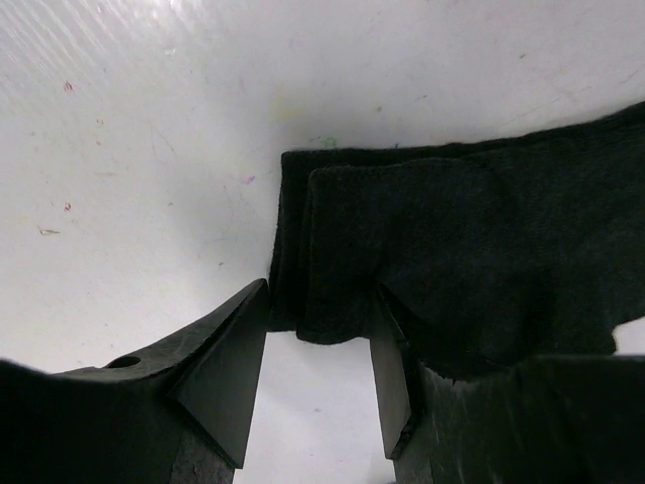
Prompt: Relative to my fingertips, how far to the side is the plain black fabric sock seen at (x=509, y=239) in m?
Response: Right: 0.070 m

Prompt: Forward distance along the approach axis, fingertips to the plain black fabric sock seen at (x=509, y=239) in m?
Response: Around 0.011 m

